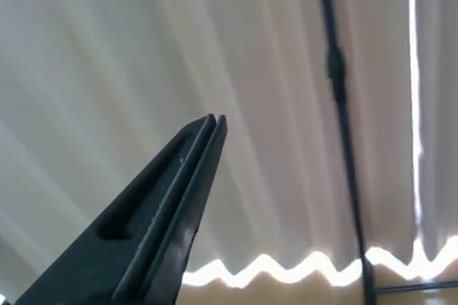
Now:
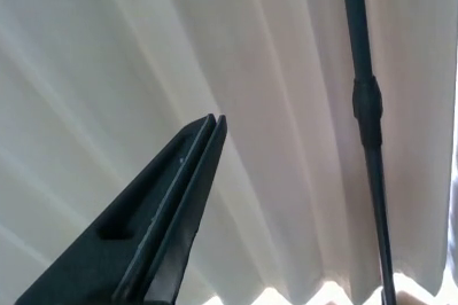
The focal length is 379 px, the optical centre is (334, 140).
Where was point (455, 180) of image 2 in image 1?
[418, 152]
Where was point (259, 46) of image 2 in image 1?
[265, 35]
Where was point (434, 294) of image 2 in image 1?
[406, 263]
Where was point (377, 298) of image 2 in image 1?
[357, 267]
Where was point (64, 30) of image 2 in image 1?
[123, 16]
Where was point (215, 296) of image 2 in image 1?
[217, 259]
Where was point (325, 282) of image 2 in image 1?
[312, 251]
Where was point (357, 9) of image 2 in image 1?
[327, 0]
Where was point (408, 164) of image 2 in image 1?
[380, 139]
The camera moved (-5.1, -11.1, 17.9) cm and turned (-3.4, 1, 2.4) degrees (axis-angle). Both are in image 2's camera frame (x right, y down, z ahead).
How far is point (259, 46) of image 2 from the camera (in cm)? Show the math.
In image 1: (265, 35)
Lens distortion: small
With the camera's turn undone = (265, 35) rotated by (3.4, -1, -2.4) degrees = (252, 13)
Disparity in y = 13 - 46 = -33 px
Pixels from centre = 13 - 140 = -127 px
Depth = (focal length * move down - pixels from centre * move ahead) / disparity = (379 * (-11.1) - (-127) * 17.9) / (-33) = (-4206.9 - (-2273.3)) / (-33) = -1933.6 / (-33) = 58.6 cm
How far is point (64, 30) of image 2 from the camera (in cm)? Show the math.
In image 1: (123, 16)
Lens distortion: small
With the camera's turn undone = (123, 16) rotated by (3.4, -1, -2.4) degrees = (104, -1)
Disparity in x = 104 - 64 = 40 px
Pixels from centre = 104 - 334 = -230 px
Depth = (focal length * move right - pixels from centre * move ahead) / disparity = (379 * (-5.1) - (-230) * 17.9) / 40 = (-1932.9 - (-4117)) / 40 = 2184.1 / 40 = 54.6 cm
